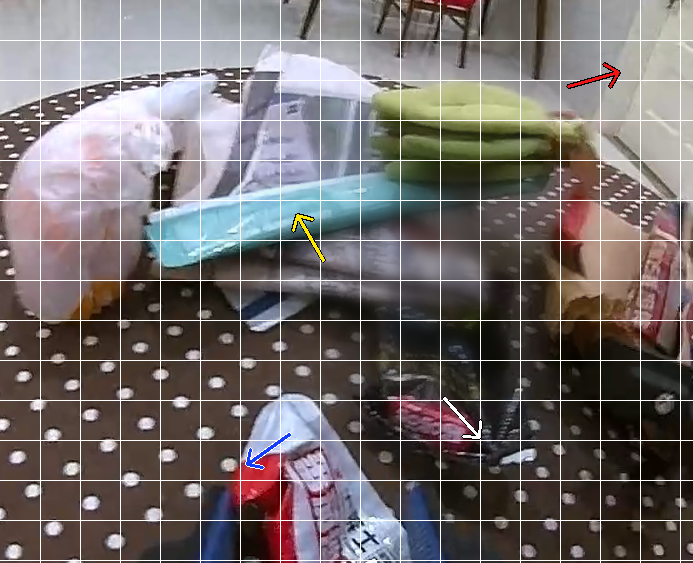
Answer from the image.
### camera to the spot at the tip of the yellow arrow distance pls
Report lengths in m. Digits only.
0.159

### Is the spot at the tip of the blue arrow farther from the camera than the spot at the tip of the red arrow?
no

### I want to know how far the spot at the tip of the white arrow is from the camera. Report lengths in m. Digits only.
0.129

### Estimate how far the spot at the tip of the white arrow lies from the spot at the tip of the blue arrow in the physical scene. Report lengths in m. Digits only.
0.057

